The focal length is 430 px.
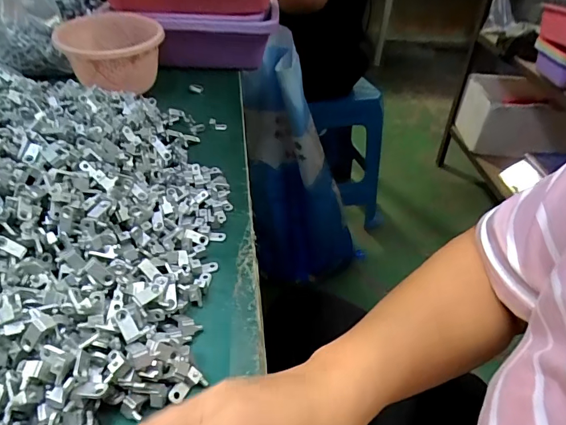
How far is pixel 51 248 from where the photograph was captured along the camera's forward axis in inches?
13.31

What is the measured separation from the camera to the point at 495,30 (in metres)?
1.317

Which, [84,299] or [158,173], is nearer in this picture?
[84,299]

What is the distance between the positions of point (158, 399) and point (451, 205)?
1426 mm

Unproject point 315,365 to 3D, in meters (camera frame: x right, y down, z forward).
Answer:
(0.019, 0.091, 0.255)

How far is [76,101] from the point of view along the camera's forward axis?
1.492 ft

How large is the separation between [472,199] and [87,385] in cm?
151.0

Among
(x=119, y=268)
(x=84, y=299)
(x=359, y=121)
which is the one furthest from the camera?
(x=359, y=121)

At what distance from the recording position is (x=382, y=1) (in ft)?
5.616

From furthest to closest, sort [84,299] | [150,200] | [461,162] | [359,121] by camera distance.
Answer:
[461,162] → [359,121] → [150,200] → [84,299]

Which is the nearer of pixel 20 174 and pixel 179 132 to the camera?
pixel 20 174

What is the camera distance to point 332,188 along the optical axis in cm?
110.6

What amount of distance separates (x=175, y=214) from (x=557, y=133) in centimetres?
147.0

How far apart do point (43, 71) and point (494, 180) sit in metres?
1.395

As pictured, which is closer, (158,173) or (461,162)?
(158,173)

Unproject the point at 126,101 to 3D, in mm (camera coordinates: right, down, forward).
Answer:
(-192, -136, 520)

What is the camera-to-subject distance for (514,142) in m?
1.432

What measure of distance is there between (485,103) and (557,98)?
0.803 feet

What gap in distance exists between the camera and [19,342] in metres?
0.275

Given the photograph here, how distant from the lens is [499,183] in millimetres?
1485

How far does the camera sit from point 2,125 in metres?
0.401

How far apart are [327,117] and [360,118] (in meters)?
0.119

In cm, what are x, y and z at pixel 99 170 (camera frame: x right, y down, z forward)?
(-16.8, -3.9, 38.8)
